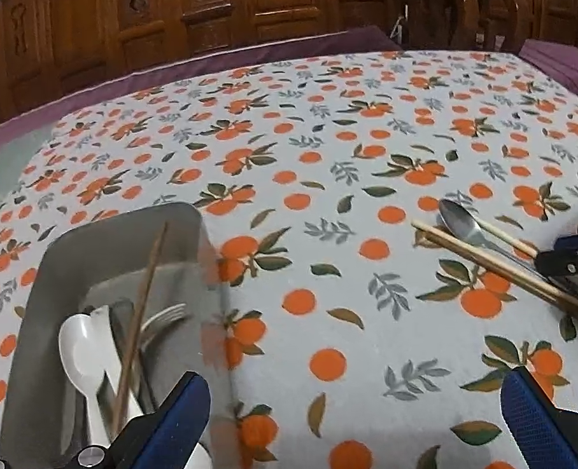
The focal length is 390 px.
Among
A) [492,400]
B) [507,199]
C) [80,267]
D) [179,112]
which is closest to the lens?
[492,400]

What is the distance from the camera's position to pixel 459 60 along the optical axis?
1.908 feet

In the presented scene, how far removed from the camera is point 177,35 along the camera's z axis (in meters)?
1.11

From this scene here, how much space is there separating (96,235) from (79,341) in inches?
2.93

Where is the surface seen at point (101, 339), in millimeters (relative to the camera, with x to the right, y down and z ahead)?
(-117, 61, 215)

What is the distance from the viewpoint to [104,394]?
7.92 inches

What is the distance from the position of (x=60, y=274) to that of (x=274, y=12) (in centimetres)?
112.9

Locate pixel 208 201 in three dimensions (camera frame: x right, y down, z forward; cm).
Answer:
(-7.1, -2.9, 34.1)

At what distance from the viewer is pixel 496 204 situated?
0.29 m

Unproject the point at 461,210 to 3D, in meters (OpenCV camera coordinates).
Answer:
(0.128, -0.020, 0.272)

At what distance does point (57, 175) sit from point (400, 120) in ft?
1.41

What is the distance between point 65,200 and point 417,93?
450 millimetres

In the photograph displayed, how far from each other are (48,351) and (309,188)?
242 millimetres

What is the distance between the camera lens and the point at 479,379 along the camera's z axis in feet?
0.62

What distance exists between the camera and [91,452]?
72 millimetres

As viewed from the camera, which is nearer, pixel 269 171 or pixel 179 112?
pixel 269 171

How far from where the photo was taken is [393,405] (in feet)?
0.61

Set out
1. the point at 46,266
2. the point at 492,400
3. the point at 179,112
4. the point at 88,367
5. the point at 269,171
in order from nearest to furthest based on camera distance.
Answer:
the point at 492,400, the point at 88,367, the point at 46,266, the point at 269,171, the point at 179,112

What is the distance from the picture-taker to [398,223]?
289 millimetres

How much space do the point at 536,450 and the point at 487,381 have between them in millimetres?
125

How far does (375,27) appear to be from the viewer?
3.683ft

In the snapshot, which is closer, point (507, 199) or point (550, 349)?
point (550, 349)
